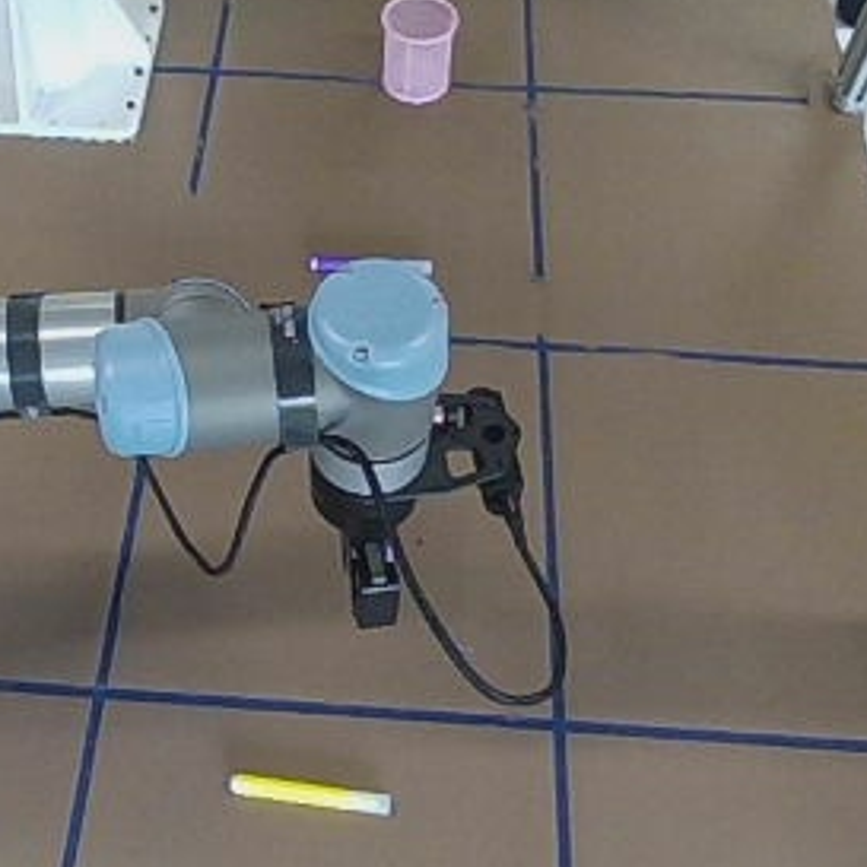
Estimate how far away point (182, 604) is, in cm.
107.2
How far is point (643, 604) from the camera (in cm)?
106.8
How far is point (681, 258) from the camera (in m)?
1.312
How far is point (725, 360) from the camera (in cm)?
123.0
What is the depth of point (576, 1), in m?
1.567
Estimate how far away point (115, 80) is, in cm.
145.4
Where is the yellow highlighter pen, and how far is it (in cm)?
(262, 789), 97.0 cm
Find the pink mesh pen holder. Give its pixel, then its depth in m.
(417, 49), 1.383 m
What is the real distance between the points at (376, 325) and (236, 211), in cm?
76.3
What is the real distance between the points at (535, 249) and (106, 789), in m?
0.725
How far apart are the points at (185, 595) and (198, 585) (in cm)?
1.5
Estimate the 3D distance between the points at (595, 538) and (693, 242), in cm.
40.8
